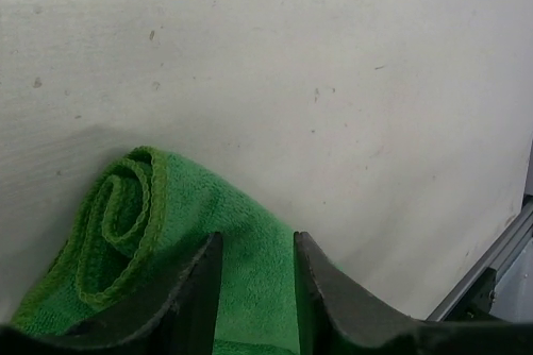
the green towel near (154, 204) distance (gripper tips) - 4 cm
